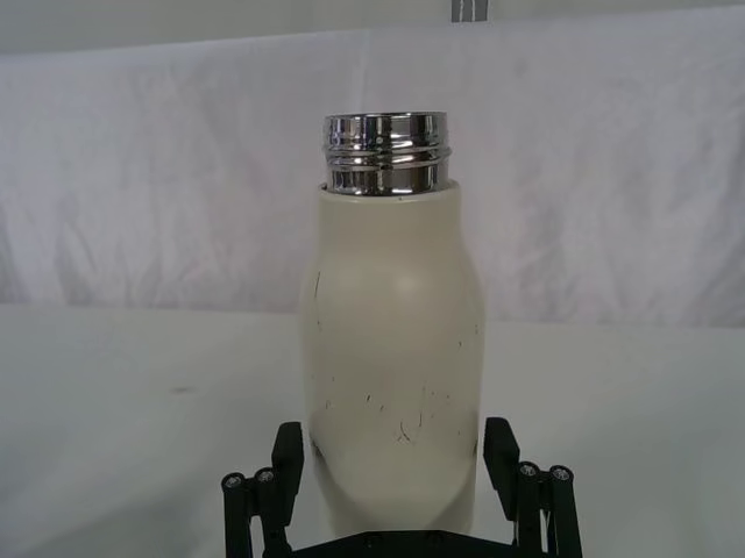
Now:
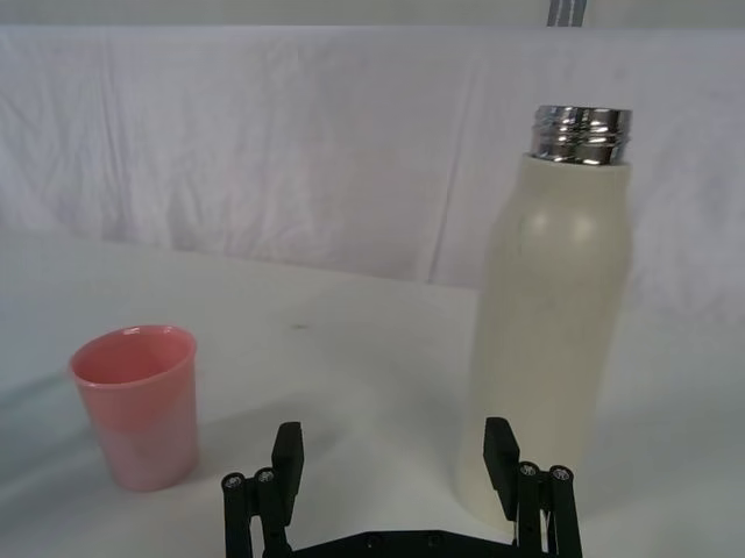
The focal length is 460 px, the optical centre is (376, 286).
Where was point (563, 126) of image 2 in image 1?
[355, 143]
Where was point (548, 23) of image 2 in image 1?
[452, 19]
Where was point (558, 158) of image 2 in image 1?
[358, 190]
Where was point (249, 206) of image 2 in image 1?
[144, 247]
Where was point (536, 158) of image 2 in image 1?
[329, 193]
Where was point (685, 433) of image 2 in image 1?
[618, 480]
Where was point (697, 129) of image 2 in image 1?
[608, 124]
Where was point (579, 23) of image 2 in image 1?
[483, 19]
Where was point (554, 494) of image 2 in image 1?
on the gripper
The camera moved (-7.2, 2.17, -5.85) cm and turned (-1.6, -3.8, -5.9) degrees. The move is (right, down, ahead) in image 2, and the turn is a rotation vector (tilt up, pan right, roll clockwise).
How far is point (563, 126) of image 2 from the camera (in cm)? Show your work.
Same point in image 1: (355, 143)
Lens distortion: small
Without the rotation = (355, 143) rotated by (1.6, 3.8, 5.9) degrees = (401, 129)
Shift in x = 401 − 563 = -162 px
Pixels from centre = 401 − 376 = 25 px
Depth = (focal length × move right − pixels from centre × move ahead) ÷ shift = (460 × (-7.2) − 25 × (-5.85)) ÷ (-162) = (-3312 − (-146.25)) ÷ (-162) = -3165.75 ÷ (-162) = 19.5 cm
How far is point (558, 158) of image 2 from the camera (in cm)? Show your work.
Same point in image 1: (358, 190)
Lens distortion: small
Without the rotation = (358, 190) rotated by (1.6, 3.8, 5.9) degrees = (399, 177)
Shift in x = 399 − 558 = -159 px
Pixels from centre = 399 − 376 = 23 px
Depth = (focal length × move right − pixels from centre × move ahead) ÷ shift = (460 × (-7.2) − 23 × (-5.85)) ÷ (-159) = (-3312 − (-134.55)) ÷ (-159) = -3177.45 ÷ (-159) = 20.0 cm
